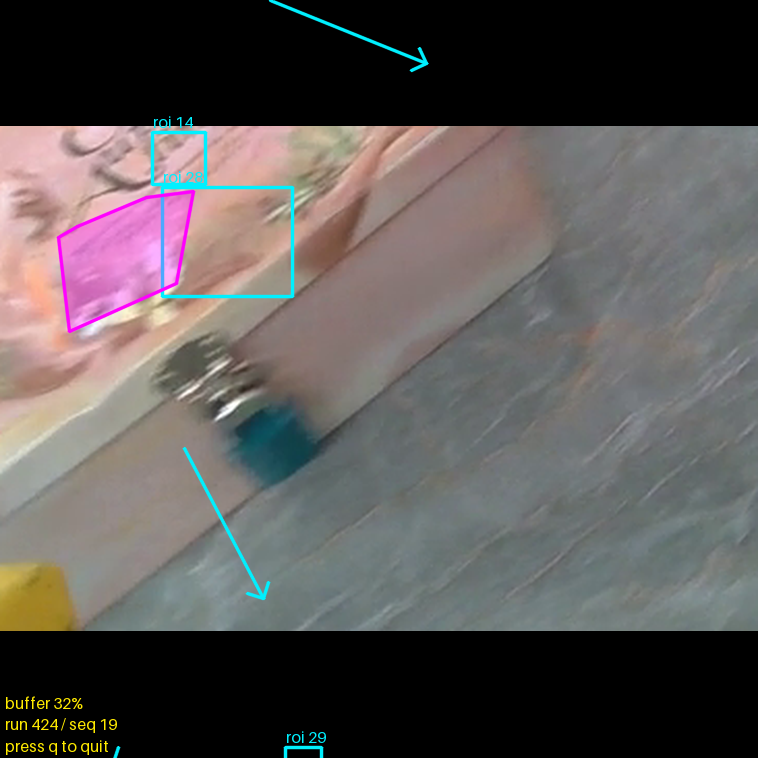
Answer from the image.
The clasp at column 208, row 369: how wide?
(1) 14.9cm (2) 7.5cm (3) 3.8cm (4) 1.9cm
4
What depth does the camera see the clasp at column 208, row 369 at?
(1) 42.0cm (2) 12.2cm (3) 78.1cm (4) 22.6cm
4
